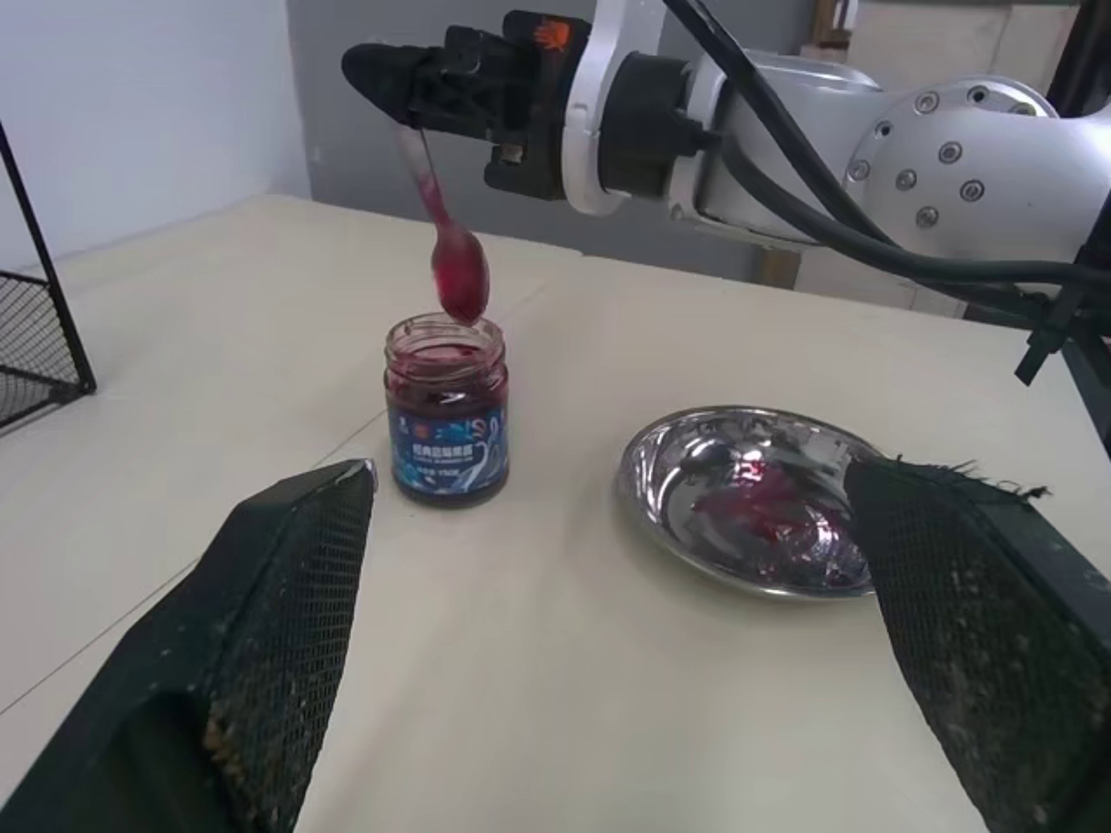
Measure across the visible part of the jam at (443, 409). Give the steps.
Actual size ≈ 5.2 cm
Opposite edges: (387, 409), (506, 409)
Size in pixels = 506 − 387 = 119 px
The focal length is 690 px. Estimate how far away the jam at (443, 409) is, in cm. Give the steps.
Depth = focal length × actual size / size in pixels = 690 × 5.2 / 119 = 30.2 cm
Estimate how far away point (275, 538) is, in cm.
7.1
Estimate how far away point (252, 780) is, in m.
0.061
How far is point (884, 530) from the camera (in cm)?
9.0
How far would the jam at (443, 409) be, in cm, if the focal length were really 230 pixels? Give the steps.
Depth = focal length × actual size / size in pixels = 230 × 5.2 / 119 = 10.1 cm
